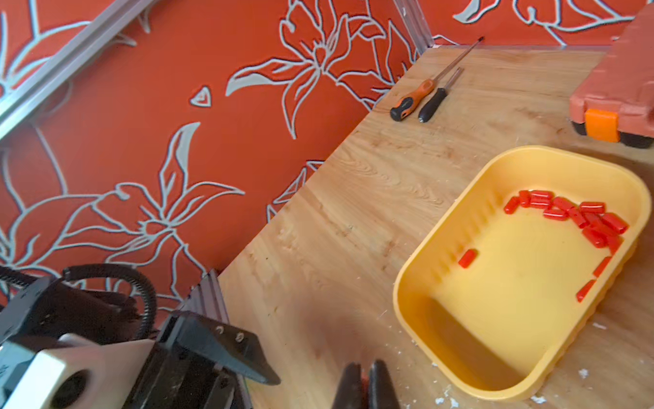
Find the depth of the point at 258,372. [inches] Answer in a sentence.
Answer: The distance from the camera to the point at 258,372 is 10.3 in.
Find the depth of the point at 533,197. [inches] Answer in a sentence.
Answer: The distance from the camera to the point at 533,197 is 14.8 in.
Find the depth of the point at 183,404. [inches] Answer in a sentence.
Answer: The distance from the camera to the point at 183,404 is 9.9 in.
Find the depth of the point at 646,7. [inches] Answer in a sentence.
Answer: The distance from the camera to the point at 646,7 is 14.6 in.
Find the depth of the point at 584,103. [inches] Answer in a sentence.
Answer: The distance from the camera to the point at 584,103 is 13.9 in.
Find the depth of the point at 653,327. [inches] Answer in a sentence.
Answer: The distance from the camera to the point at 653,327 is 9.9 in.
